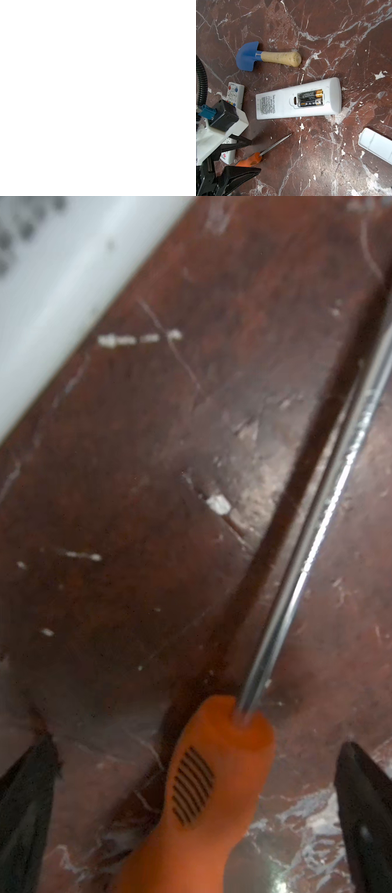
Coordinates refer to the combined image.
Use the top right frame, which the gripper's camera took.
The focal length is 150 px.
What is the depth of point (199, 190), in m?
0.23
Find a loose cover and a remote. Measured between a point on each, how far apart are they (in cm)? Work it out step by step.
Loose cover: pixel (384, 148), depth ≈ 18.9 cm
Remote: pixel (282, 105), depth ≈ 26.1 cm
Offset across the image ≈ 15.4 cm
Depth offset = 26.1 - 18.9 = 7.2 cm
Straight-line distance = √(offset across the image² + depth offset²) = √(15.4² + 7.2²) = 17.0 cm
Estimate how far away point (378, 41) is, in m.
0.19
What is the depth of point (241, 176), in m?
0.27
